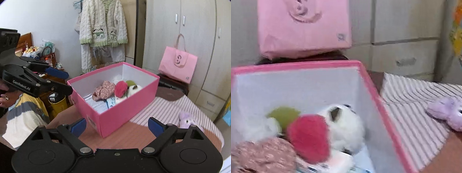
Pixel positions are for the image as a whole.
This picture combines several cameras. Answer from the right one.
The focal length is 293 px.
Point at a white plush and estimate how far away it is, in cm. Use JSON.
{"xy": [343, 125], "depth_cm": 39.4}
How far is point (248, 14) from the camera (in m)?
0.944
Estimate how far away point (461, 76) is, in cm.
126.8
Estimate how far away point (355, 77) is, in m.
0.463
